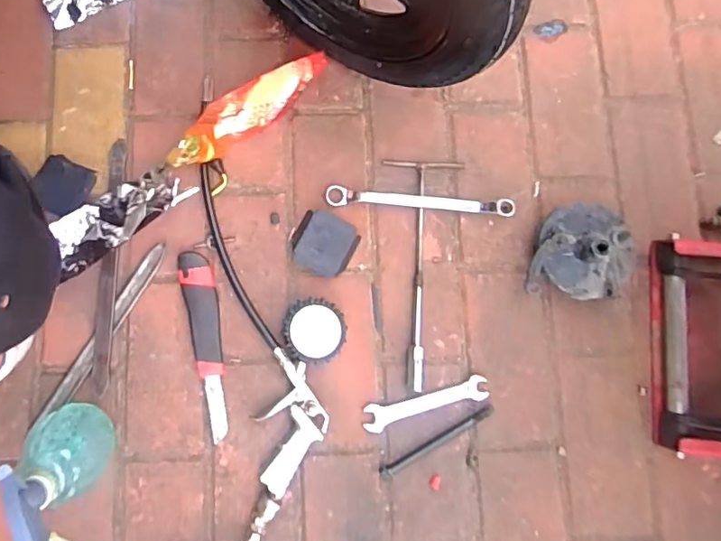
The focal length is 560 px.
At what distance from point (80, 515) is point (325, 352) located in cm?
31.7

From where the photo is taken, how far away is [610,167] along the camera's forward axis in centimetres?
73.5

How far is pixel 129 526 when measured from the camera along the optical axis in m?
0.63

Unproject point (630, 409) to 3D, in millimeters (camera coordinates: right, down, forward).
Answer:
(298, 149, 724)

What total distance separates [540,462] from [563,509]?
0.06 m

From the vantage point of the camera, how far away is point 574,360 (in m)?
0.72

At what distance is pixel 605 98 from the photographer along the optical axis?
73.7cm

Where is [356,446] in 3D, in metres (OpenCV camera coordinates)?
(-0.011, 0.193, 0.677)

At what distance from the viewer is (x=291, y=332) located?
63.2cm

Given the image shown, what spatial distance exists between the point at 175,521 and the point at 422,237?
0.42m

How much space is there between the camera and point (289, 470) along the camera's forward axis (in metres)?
0.64

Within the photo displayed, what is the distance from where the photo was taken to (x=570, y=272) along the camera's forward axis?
0.68 metres

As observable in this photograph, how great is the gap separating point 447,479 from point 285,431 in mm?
190

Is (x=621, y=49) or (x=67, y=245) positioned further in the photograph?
(x=621, y=49)

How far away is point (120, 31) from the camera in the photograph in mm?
634

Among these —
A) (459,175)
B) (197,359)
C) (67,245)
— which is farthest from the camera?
(459,175)

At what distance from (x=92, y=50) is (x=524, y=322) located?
622mm

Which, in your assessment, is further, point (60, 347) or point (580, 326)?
point (580, 326)

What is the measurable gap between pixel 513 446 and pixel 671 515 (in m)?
0.19

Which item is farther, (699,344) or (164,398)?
(699,344)

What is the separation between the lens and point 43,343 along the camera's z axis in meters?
0.62

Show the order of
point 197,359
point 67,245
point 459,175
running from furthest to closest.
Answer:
point 459,175 → point 197,359 → point 67,245

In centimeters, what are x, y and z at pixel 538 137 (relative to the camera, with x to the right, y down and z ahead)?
(21.5, -17.0, 71.9)
